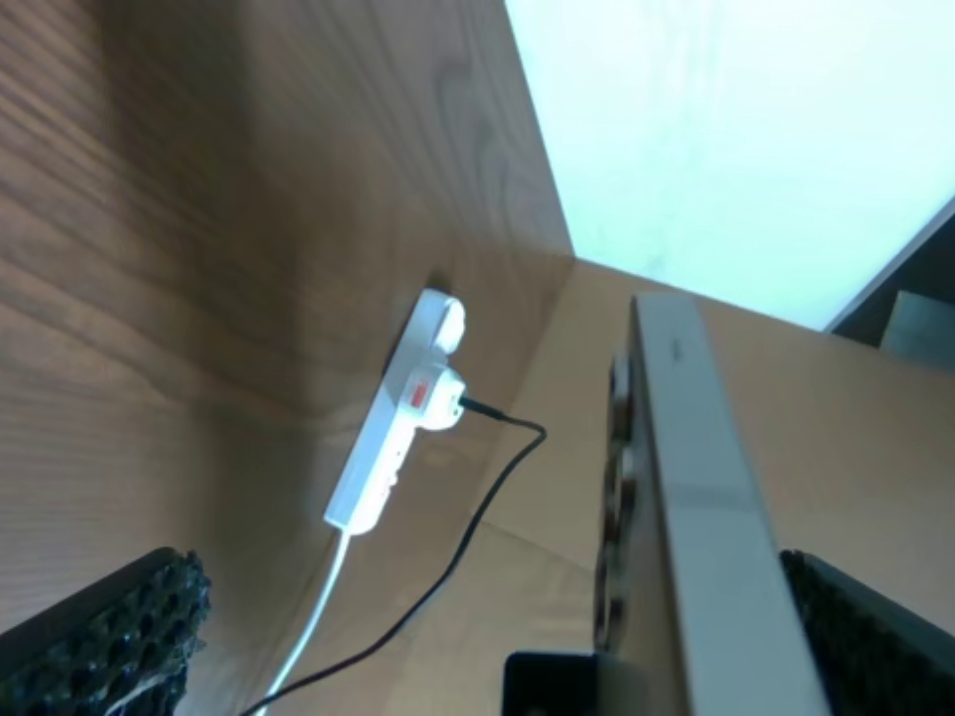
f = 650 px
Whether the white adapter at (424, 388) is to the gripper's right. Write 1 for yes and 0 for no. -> 0
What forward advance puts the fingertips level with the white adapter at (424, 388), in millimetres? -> 369 millimetres
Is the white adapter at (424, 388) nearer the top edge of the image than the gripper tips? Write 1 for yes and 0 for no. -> 1
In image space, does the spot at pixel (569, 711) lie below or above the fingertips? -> below
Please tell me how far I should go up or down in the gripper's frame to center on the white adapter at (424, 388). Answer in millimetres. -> 170 millimetres down
